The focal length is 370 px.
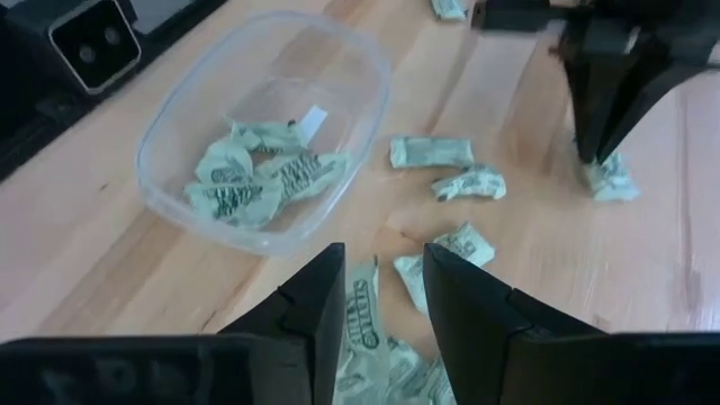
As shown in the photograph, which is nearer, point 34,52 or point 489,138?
point 34,52

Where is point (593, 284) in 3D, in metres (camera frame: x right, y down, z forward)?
(0.143, 0.050, 0.219)

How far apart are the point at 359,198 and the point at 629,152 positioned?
0.218 m

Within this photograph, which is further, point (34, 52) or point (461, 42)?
point (461, 42)

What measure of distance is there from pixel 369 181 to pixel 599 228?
0.155 metres

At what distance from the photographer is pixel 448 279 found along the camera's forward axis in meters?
0.082

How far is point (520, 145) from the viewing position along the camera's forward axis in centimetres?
26.2

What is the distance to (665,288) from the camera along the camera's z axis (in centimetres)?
22.6

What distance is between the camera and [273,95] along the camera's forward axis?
24.6cm

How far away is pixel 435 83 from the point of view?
0.278 m

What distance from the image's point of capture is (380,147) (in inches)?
9.47

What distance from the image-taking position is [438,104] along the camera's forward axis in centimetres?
26.8

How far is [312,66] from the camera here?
26.5cm

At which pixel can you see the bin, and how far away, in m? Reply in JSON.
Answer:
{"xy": [158, 134], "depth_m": 0.218}

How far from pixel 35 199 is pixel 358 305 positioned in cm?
17.6

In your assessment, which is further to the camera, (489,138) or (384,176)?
(489,138)

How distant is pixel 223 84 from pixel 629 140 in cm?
30.7

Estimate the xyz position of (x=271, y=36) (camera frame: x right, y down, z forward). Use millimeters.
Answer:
(-63, -123, 272)

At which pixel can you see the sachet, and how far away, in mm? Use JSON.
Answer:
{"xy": [613, 179], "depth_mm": 250}
